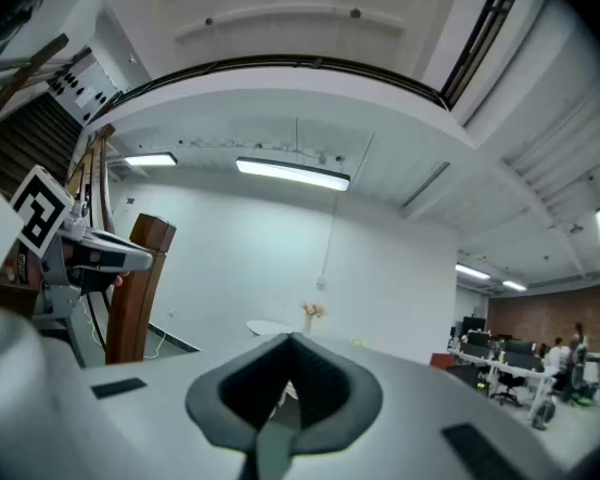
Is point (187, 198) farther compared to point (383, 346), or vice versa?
point (187, 198)

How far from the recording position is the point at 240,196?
7.061 feet

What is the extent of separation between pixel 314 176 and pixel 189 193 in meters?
1.966

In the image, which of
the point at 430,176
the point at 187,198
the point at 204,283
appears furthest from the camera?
the point at 187,198

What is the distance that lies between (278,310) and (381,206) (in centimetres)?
187.6

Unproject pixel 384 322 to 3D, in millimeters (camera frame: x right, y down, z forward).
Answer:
(994, 946, 1666)

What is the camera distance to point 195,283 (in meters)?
1.807

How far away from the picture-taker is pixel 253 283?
1.808 meters

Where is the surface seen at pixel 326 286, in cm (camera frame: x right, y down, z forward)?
(29.7, 52.6, 179.8)

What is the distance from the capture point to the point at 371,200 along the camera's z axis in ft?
6.982

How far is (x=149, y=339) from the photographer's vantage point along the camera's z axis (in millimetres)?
1393

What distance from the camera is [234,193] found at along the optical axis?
2.171 metres

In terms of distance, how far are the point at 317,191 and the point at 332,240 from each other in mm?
705

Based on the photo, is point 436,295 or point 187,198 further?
point 187,198

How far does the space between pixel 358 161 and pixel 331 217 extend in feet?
2.386

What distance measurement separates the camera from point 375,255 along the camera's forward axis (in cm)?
190.4

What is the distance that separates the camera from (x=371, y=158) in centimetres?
154.2

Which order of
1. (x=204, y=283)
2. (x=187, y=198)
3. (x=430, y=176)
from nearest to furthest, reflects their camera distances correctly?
(x=430, y=176)
(x=204, y=283)
(x=187, y=198)

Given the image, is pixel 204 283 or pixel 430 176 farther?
pixel 204 283

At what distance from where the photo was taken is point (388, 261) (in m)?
1.880

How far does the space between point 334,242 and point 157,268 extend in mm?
1726

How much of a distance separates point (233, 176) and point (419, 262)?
2.850 meters

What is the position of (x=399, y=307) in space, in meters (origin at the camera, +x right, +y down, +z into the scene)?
(1.204, 0.791, 1.715)
